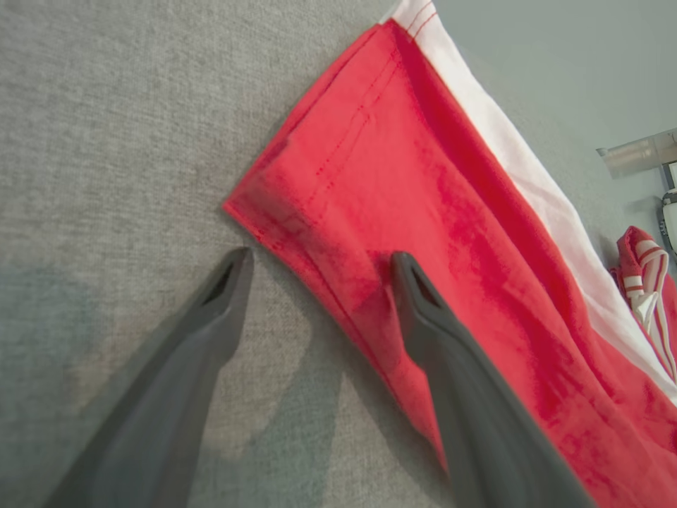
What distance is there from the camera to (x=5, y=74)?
0.186ft

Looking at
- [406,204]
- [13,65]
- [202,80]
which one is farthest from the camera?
[406,204]

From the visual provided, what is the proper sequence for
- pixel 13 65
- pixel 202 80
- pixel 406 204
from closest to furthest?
1. pixel 13 65
2. pixel 202 80
3. pixel 406 204

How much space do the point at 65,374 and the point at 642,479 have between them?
219mm

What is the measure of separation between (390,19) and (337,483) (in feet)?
0.580

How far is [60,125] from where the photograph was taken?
0.203 feet

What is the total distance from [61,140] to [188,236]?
0.102 ft

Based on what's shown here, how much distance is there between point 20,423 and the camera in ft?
0.173

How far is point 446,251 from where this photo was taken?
0.140 m

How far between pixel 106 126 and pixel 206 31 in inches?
1.66

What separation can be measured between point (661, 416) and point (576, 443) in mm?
93

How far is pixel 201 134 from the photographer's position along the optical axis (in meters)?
0.081

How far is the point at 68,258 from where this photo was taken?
0.059 metres

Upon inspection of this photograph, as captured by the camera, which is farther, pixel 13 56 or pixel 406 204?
pixel 406 204

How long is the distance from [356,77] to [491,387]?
4.34 inches

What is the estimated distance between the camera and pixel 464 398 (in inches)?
2.64

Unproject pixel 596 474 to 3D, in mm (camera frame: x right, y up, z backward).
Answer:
(108, -93, -149)

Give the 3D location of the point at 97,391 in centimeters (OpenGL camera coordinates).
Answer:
(-4.5, -2.6, -6.1)

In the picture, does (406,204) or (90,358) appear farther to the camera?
(406,204)

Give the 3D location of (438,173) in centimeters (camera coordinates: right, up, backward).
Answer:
(4.1, 3.4, -14.6)

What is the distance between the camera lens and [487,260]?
14.6 centimetres

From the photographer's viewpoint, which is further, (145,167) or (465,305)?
(465,305)

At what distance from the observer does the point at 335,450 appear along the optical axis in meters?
0.092
